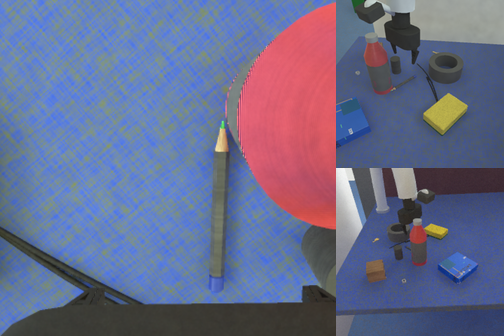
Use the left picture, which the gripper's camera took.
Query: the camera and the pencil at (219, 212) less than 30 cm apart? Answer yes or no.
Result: Yes.
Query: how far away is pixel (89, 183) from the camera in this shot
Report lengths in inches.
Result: About 9.9 in.
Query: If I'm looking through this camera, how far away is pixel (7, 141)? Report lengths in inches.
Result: About 9.9 in.
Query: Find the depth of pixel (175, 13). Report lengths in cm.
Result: About 22.9 cm.
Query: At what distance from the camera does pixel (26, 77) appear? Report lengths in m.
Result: About 0.244 m.
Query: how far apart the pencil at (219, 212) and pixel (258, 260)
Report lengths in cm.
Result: About 4.3 cm.
